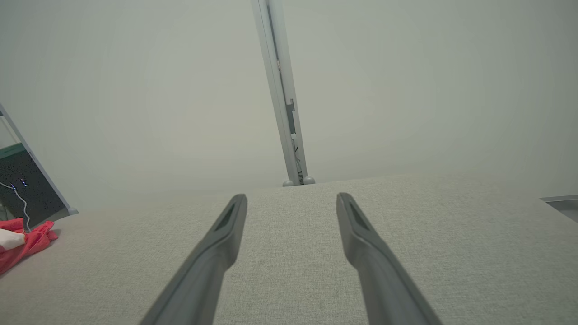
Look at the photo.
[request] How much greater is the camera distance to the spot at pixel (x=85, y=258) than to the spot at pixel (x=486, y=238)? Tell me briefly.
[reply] That's about 9.4cm.
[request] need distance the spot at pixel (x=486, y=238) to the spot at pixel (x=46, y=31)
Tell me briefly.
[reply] Looks like 116.7cm.
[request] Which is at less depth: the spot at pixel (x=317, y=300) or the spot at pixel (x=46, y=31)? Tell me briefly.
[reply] The spot at pixel (x=317, y=300) is in front.
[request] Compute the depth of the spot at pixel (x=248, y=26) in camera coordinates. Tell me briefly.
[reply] I'd estimate 58.8cm.
